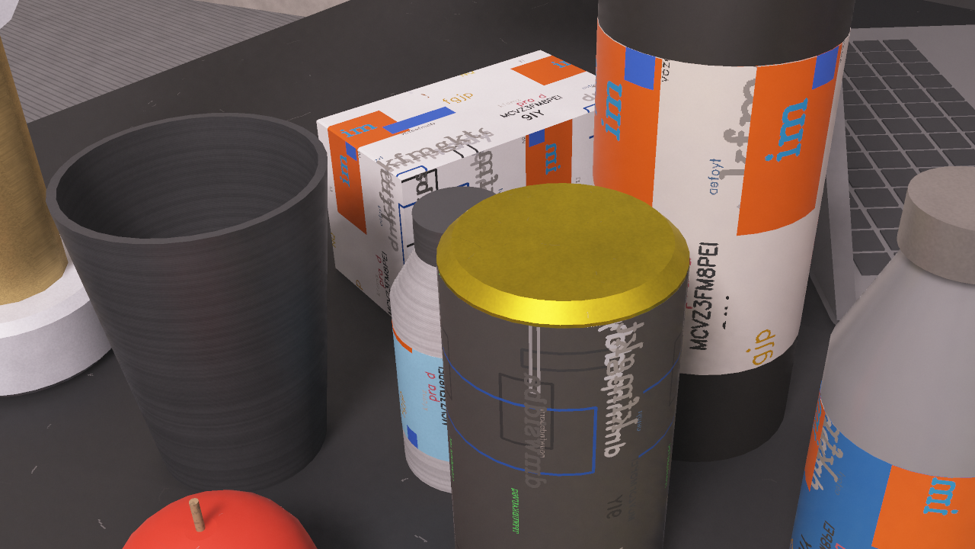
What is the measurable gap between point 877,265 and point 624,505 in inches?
8.73

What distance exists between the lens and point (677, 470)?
0.370m

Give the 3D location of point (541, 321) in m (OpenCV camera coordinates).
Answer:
(0.013, 0.011, 0.247)

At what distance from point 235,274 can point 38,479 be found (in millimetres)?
133

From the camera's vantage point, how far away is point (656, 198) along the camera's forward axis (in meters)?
0.321

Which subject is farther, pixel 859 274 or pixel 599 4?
pixel 859 274

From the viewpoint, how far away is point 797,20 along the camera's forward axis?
0.285 meters

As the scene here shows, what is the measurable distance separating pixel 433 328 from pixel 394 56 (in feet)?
1.342

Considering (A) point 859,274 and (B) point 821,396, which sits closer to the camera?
(B) point 821,396

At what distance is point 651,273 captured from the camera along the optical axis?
256 millimetres

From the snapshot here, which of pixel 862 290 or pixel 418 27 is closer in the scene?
pixel 862 290

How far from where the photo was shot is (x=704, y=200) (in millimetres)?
315

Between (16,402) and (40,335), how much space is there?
0.032 metres

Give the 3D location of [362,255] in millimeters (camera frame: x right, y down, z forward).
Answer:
(-54, -8, 453)

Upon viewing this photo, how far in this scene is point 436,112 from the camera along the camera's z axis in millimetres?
445

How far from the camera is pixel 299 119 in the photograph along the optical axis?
0.622 metres

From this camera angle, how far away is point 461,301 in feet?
0.846
